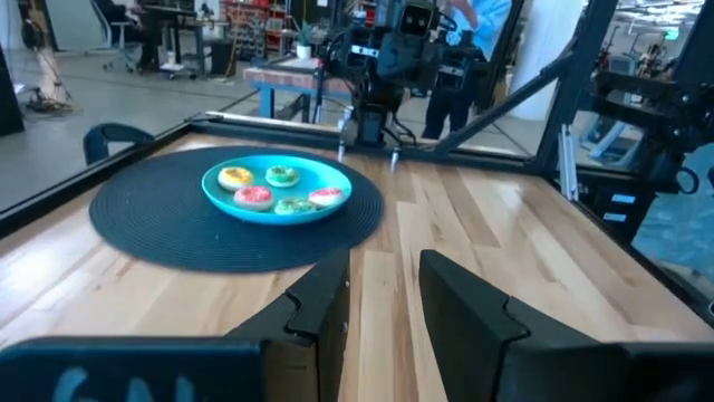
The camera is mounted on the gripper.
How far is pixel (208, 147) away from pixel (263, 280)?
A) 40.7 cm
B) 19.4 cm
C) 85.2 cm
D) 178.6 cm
A
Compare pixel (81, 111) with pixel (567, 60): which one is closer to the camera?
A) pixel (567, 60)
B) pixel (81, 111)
A
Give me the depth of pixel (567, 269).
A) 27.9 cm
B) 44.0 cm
B
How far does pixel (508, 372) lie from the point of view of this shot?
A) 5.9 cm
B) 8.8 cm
A
